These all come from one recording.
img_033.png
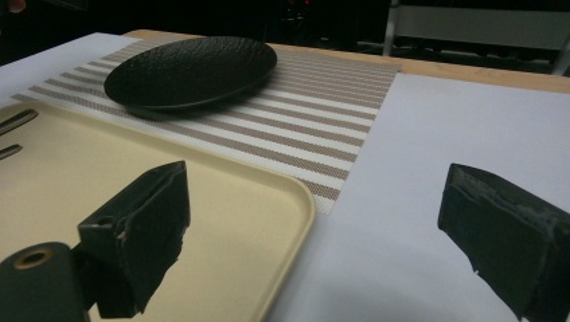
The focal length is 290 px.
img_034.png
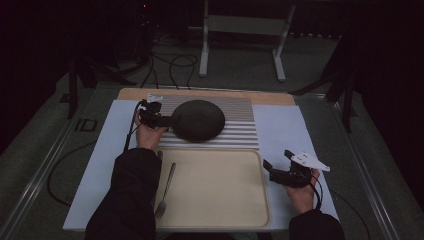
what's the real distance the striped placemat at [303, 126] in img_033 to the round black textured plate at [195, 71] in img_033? Approximately 186 mm.
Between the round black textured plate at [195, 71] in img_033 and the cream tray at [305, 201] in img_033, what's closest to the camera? The cream tray, I think.
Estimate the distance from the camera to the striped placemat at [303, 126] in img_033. 287 mm.
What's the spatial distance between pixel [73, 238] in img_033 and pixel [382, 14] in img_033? Straight line: 1700 mm.
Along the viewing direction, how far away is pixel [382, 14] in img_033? 1530 mm or so.
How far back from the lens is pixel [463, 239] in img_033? Roughly 79 mm from the viewpoint.
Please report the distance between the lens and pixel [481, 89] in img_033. Somewhere near 322 mm.
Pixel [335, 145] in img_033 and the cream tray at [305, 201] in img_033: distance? Just about 79 mm.
